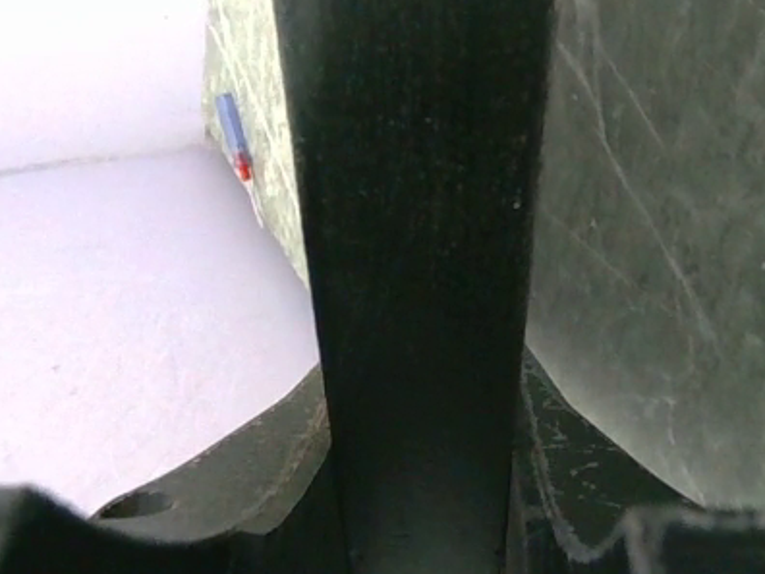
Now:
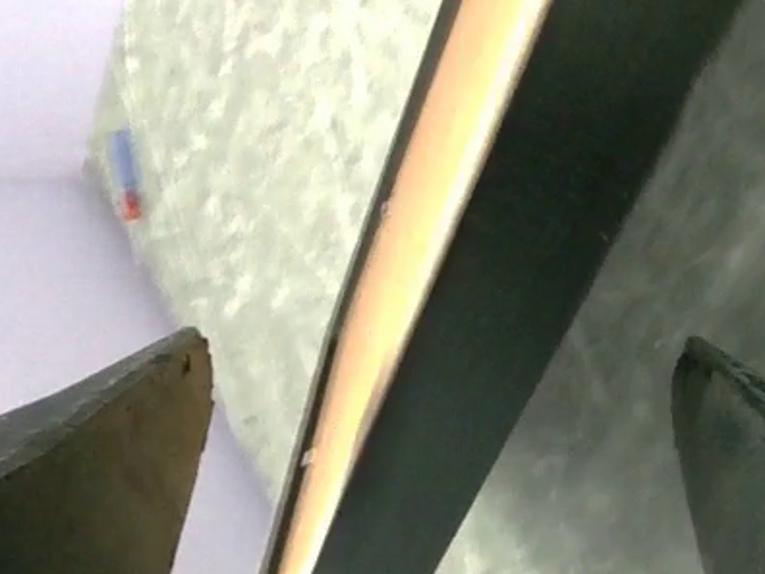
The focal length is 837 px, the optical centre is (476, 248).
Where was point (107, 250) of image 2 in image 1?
[230, 210]
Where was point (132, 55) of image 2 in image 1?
[225, 15]
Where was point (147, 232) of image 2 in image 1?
[262, 191]
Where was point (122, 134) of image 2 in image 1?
[229, 96]
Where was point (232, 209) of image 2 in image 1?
hidden
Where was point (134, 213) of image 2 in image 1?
[248, 174]
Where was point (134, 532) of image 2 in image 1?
on the gripper
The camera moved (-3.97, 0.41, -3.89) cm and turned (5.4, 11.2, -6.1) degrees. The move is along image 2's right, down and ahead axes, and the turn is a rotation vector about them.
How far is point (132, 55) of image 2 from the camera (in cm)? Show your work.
Same point in image 1: (225, 15)
Lens distortion: small
Corrected for the turn = (225, 15) rotated by (-5.4, -11.2, 6.1) degrees = (66, 48)
Disparity in x = 66 - 132 = -66 px
Pixels from centre = 66 - 476 = -410 px
Depth = (focal length × move right - pixels from centre × move ahead) / disparity = (837 × (-3.97) - (-410) × (-3.89)) / (-66) = (-3322.89 - 1594.9) / (-66) = -4917.79 / (-66) = 74.5 cm
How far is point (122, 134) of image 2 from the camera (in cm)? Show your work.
Same point in image 1: (229, 96)
Lens distortion: small
Corrected for the turn = (229, 96) rotated by (-5.4, -11.2, 6.1) degrees = (58, 132)
Disparity in x = 58 - 122 = -64 px
Pixels from centre = 58 - 476 = -418 px
Depth = (focal length × move right - pixels from centre × move ahead) / disparity = (837 × (-3.97) - (-418) × (-3.89)) / (-64) = (-3322.89 - 1626.02) / (-64) = -4948.91 / (-64) = 77.3 cm
